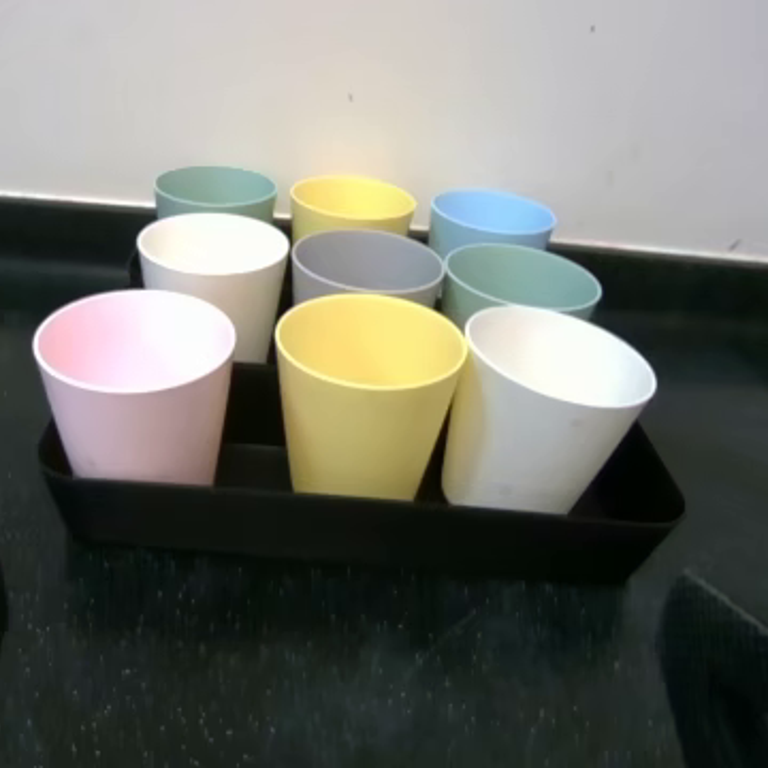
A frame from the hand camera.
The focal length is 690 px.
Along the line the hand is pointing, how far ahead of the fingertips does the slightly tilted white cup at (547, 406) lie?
15.7 centimeters

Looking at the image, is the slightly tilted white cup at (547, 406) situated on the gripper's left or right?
right

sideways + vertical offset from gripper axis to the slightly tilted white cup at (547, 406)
8.1 centimeters to the right / 4.4 centimeters down

